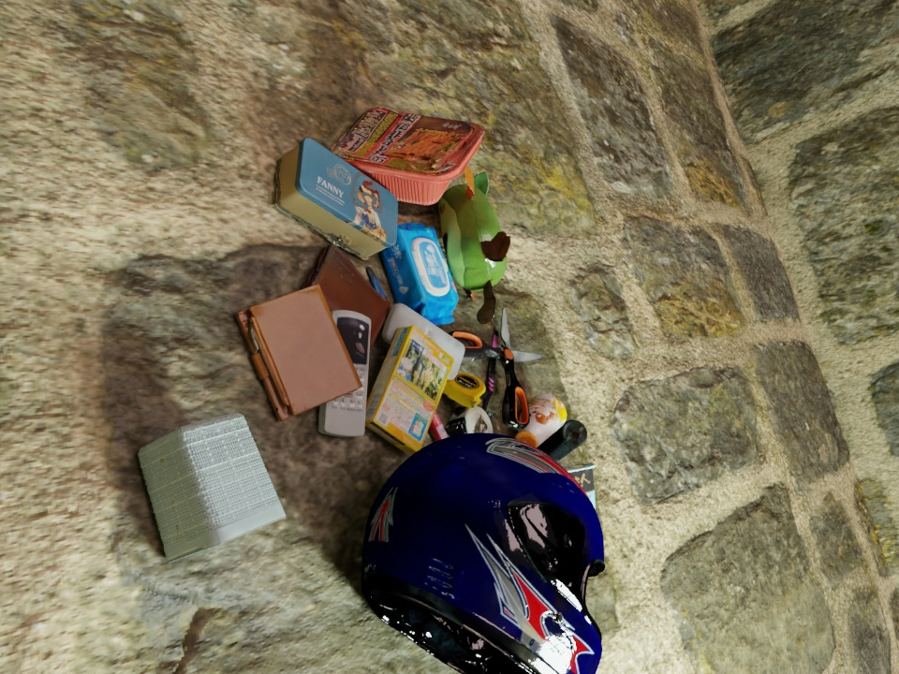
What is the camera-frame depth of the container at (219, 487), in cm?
80.6
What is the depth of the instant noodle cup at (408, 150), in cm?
118.7
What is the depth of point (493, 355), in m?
1.280
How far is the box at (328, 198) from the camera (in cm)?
109.7
